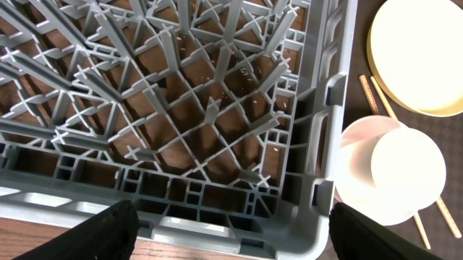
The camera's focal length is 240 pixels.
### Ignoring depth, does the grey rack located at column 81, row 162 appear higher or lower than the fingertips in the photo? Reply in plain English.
In the photo, the grey rack located at column 81, row 162 appears higher than the fingertips.

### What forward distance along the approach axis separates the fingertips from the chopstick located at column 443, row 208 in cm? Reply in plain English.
16.5 cm more.

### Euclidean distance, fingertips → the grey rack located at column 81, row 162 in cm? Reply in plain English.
Distance is 22.0 cm.

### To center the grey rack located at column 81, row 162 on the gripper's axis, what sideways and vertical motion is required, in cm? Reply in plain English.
Move 16.0 cm to the left and 6.7 cm down.

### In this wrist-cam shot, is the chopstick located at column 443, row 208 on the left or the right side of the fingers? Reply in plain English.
Right, judging by the image.

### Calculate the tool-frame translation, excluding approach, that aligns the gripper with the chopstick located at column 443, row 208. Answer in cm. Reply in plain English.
To line the gripper up with the chopstick located at column 443, row 208 in its own frame, it should move 28.2 cm to the right and 16.0 cm down.

